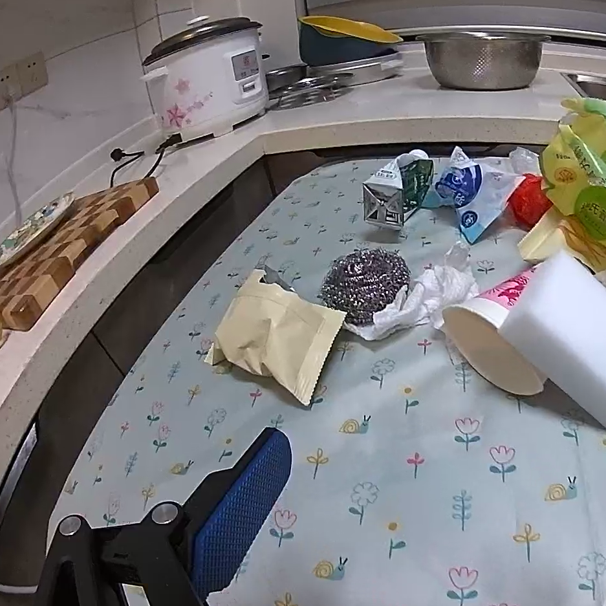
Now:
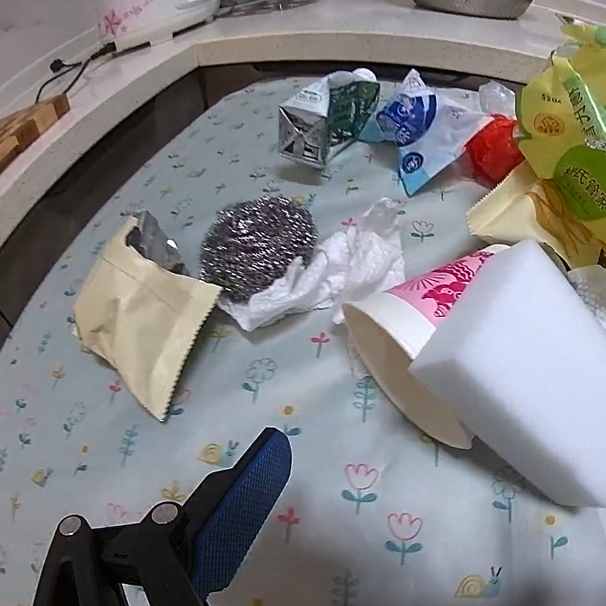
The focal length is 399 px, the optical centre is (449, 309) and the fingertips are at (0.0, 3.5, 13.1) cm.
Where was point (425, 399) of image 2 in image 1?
[507, 364]
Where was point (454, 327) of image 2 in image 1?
[524, 302]
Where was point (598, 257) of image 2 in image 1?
out of view
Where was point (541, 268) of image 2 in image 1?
[571, 265]
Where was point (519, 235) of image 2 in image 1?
[556, 252]
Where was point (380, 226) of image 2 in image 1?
[457, 262]
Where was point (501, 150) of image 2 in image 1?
[534, 201]
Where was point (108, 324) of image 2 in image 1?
[259, 340]
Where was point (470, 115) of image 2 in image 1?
[507, 177]
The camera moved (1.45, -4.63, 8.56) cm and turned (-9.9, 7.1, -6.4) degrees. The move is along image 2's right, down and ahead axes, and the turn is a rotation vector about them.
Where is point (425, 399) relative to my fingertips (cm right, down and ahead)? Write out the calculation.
Match in image 1: (507, 364)
Lens distortion: small
Without the rotation = (507, 364) rotated by (9.9, -7.1, 6.4) degrees = (454, 298)
Disparity in y = 298 - 399 = -101 px
Pixels from centre = 298 - 309 = -11 px
Depth = (focal length · move down - pixels from centre · move ahead) / disparity = (399 · (-4.63) - (-11) · 8.56) / (-101) = (-1847.37 - (-94.16)) / (-101) = -1753.21 / (-101) = 17.4 cm
Right of the camera = (x - centre x) · depth / focal length = (425 - 449) · 17.4 / 399 = -1.0 cm
Down from the camera = (y - centre y) · depth / focal length = (399 - 309) · 17.4 / 399 = 3.9 cm
Offset = (right, down, depth) - fingertips = (-1.0, 3.9, 17.4) - (0.0, 3.5, 13.1) = (-1.0, 0.4, 4.3) cm
Between the fingers? no
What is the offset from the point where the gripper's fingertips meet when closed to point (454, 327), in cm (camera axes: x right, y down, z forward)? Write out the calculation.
Match in image 1: (524, 302)
Lens distortion: small
Without the rotation = (524, 302) rotated by (9.9, -7.1, 6.4) degrees = (479, 239)
Disparity in y = 239 - 327 = -88 px
Pixels from centre = 239 - 309 = -70 px
Depth = (focal length · move down - pixels from centre · move ahead) / disparity = (399 · (-4.63) - (-70) · 8.56) / (-88) = (-1847.37 - (-599.2)) / (-88) = -1248.17 / (-88) = 14.2 cm
Right of the camera = (x - centre x) · depth / focal length = (454 - 449) · 14.2 / 399 = 0.2 cm
Down from the camera = (y - centre y) · depth / focal length = (327 - 309) · 14.2 / 399 = 0.6 cm
Offset = (right, down, depth) - fingertips = (0.2, 0.6, 14.2) - (0.0, 3.5, 13.1) = (0.2, -2.9, 1.1) cm
Between the fingers? no
